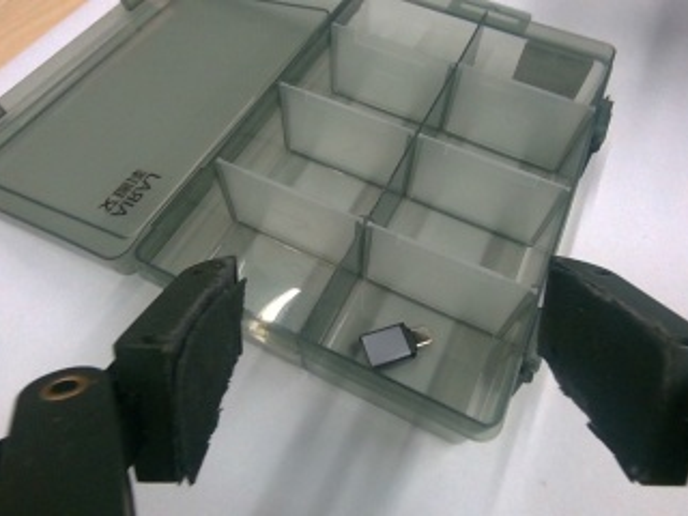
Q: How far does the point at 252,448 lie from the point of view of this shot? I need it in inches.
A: 6.7 in
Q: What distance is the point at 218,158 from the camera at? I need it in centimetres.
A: 18.1 cm
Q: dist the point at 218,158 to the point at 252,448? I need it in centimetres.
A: 10.9 cm
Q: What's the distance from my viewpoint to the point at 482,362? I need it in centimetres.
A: 18.4 cm
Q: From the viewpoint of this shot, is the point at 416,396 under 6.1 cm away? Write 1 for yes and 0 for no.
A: 0
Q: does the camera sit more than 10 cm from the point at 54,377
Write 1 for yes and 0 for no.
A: 0
